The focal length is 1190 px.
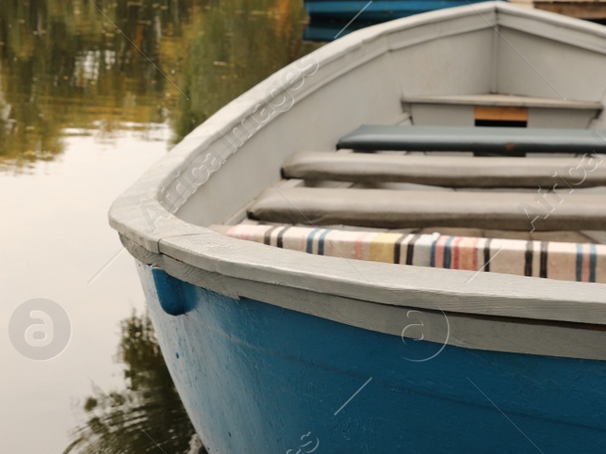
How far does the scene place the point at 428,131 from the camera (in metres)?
4.41

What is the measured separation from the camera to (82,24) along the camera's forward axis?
14903 mm

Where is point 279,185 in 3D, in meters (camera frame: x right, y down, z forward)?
(-0.07, -0.13, 3.73)

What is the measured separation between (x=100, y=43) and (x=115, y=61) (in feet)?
5.20

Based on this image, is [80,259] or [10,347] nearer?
[10,347]

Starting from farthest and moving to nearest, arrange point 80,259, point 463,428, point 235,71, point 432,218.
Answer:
point 235,71, point 80,259, point 432,218, point 463,428

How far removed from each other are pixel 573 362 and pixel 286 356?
1.87 feet

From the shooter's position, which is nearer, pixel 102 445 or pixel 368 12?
pixel 102 445

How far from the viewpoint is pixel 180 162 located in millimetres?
3070

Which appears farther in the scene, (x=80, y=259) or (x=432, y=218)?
(x=80, y=259)

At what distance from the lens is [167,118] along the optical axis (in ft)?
28.1

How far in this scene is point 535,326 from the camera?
1985 millimetres

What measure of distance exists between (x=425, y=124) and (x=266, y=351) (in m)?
3.15

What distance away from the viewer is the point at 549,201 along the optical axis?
336cm

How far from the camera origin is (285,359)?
7.65ft

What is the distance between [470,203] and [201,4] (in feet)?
47.9

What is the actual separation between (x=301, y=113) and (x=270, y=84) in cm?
23

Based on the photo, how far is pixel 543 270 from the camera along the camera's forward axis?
266cm

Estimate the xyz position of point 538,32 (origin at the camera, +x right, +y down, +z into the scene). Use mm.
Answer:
(1129, -937, 5748)

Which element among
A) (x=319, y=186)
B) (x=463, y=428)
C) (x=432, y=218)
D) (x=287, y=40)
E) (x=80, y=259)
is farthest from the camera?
(x=287, y=40)

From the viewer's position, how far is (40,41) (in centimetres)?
1311

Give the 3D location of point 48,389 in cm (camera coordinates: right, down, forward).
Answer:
(-87, 55, 407)

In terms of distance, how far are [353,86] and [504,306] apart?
114 inches
